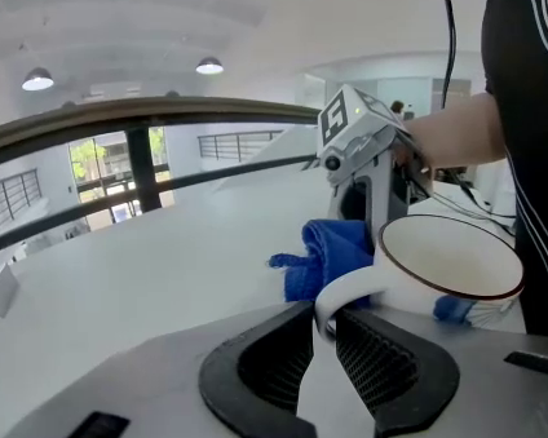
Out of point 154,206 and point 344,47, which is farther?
point 344,47

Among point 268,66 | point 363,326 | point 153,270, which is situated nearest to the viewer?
point 363,326

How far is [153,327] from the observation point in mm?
163

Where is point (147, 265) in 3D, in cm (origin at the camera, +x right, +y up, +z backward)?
(-17.0, -6.2, -25.0)

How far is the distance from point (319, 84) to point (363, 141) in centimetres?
521.5

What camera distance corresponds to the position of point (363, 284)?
9.3 cm

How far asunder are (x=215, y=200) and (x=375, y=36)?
12.032ft

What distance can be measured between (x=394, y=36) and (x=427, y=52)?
0.563m

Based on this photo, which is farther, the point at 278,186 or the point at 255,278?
the point at 278,186

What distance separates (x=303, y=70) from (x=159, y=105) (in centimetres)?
406.5

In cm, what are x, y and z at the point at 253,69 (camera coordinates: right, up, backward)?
(-63.0, 350.2, -397.3)

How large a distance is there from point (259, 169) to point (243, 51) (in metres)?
4.921

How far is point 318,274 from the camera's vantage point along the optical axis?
11.8cm

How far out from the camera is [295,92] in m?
3.672

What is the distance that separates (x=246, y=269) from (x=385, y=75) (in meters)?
5.319

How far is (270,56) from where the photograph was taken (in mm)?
3535

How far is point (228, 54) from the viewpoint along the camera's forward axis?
13.568ft

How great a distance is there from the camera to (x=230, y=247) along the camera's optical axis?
0.915 ft

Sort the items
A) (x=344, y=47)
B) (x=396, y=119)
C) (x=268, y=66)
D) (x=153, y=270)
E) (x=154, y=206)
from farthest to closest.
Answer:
(x=268, y=66)
(x=344, y=47)
(x=154, y=206)
(x=153, y=270)
(x=396, y=119)

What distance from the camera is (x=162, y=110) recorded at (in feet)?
1.516

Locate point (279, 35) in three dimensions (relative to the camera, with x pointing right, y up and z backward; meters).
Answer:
(-0.088, 3.766, -3.132)

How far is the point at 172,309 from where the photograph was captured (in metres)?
0.183

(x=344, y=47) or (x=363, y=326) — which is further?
(x=344, y=47)
